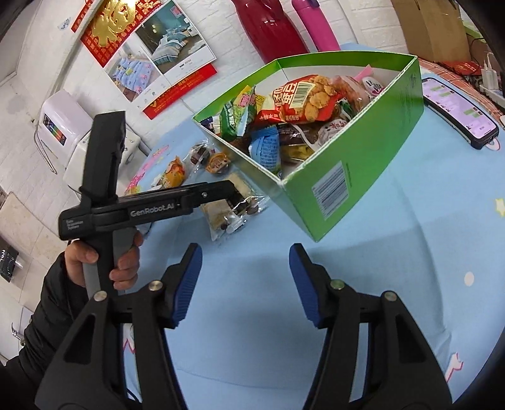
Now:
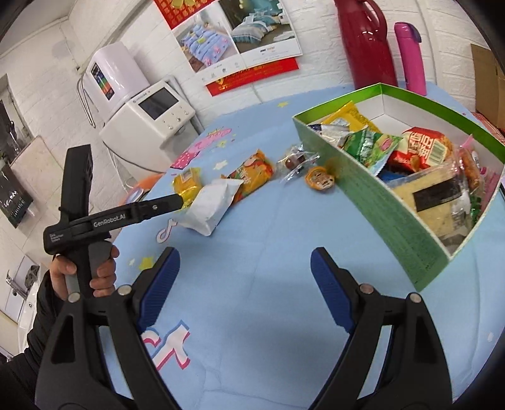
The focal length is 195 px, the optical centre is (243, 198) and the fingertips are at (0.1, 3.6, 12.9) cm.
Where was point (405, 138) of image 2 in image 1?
[270, 95]
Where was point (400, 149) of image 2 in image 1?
[265, 107]
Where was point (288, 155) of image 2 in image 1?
[190, 153]
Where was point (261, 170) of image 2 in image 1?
[175, 172]
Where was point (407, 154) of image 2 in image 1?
[275, 109]
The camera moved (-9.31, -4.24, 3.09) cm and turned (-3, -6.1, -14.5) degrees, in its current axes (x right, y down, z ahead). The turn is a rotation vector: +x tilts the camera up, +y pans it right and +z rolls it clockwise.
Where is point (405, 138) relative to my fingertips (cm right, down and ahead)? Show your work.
In image 1: (270, 95)
Lens distortion: too large to triangulate
Depth by eye ≈ 14.1 cm
Right of the camera ≈ 16.7 cm
Down from the camera ≈ -6.2 cm
Offset = (right, down, depth) - fingertips = (16.7, -6.2, 14.1) - (0.1, 3.6, 12.9) = (16.6, -9.8, 1.2) cm
Between the fingers? no
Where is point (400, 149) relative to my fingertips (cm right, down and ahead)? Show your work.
In image 1: (265, 107)
Lens distortion: too large to triangulate
Depth by eye ≈ 14.4 cm
Right of the camera ≈ 15.9 cm
Down from the camera ≈ -5.0 cm
Offset = (right, down, depth) - fingertips = (15.9, -5.0, 14.4) - (0.1, 3.6, 12.9) = (15.8, -8.6, 1.5) cm
Between the fingers? no
